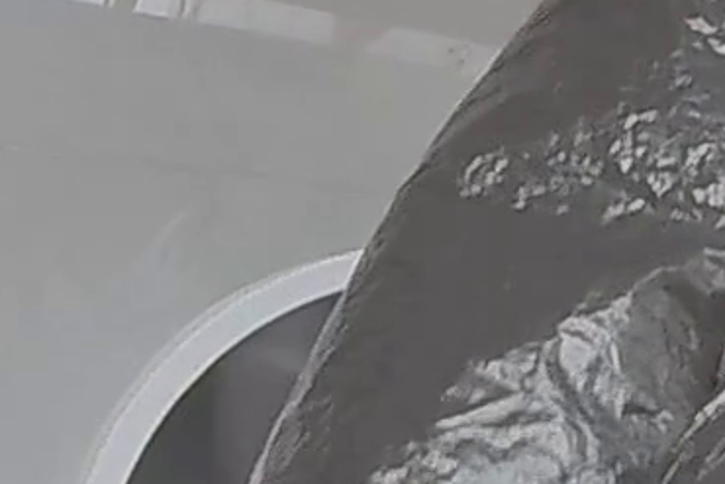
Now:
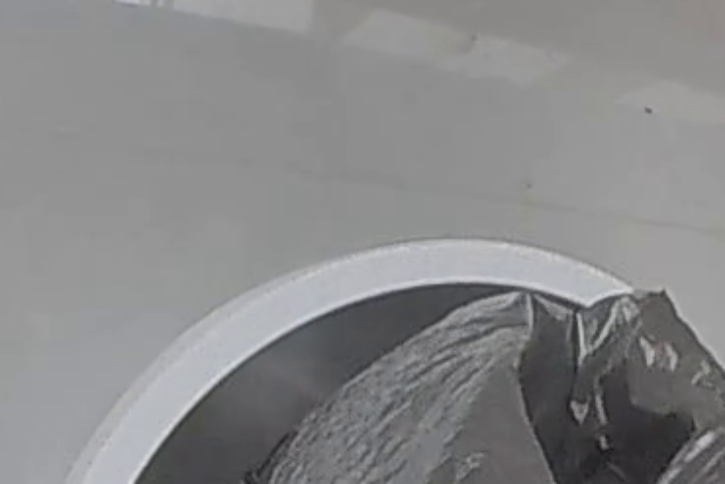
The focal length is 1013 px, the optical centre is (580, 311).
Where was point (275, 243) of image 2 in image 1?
[287, 242]
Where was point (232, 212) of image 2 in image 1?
[248, 214]
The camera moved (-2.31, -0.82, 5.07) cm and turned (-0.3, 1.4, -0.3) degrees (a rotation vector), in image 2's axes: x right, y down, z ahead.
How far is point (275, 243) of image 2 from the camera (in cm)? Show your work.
Same point in image 1: (287, 242)
Lens distortion: too large to triangulate
Depth by eye ≈ 48.2 cm
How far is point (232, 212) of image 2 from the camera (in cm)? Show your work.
Same point in image 1: (248, 214)
Lens distortion: too large to triangulate
Depth by eye ≈ 47.1 cm
